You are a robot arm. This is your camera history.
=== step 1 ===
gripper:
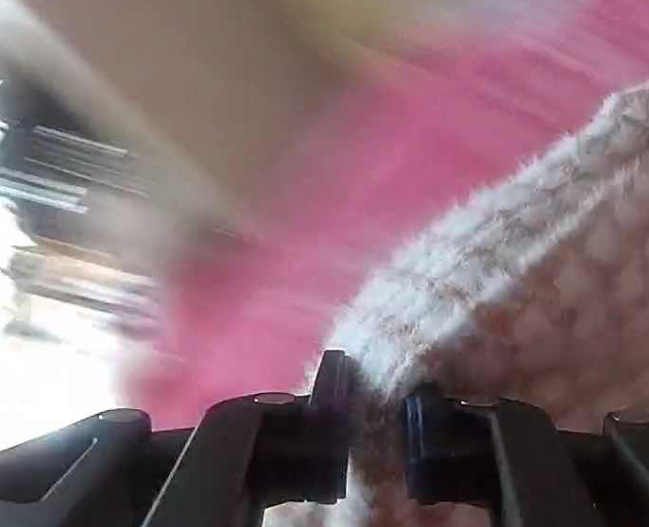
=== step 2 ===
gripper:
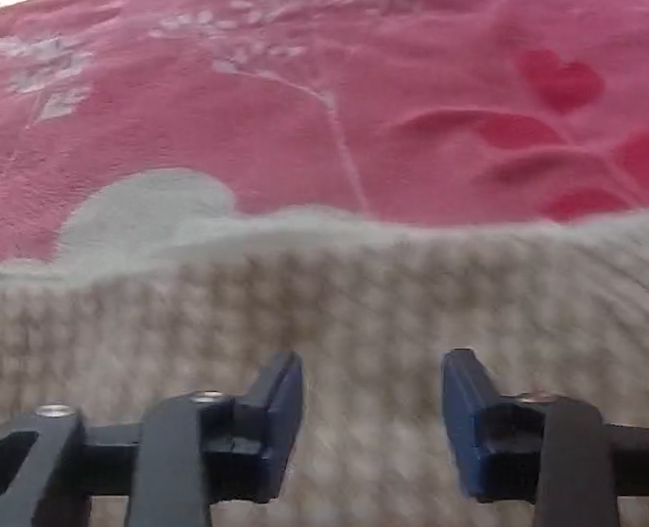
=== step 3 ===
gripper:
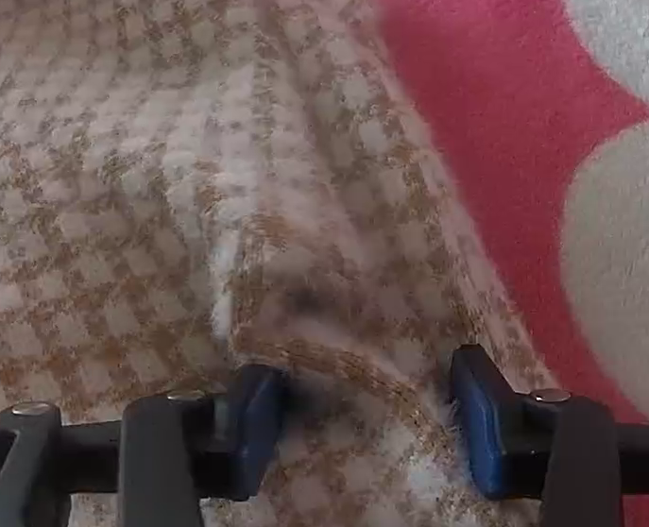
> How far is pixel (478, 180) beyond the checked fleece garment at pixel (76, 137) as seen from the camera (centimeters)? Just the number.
4.1
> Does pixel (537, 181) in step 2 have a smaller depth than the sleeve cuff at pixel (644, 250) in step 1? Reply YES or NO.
NO
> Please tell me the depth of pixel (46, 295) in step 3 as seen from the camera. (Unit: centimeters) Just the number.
15.0
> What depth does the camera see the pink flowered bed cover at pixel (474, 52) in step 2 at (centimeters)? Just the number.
46.6
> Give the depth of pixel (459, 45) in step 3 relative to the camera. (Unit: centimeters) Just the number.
22.5
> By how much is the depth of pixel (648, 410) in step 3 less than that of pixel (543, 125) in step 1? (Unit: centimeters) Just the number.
21.8
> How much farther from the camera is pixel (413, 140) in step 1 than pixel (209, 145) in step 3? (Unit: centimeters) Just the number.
31.2
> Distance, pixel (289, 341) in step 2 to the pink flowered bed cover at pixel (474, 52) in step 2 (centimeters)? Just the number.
30.8
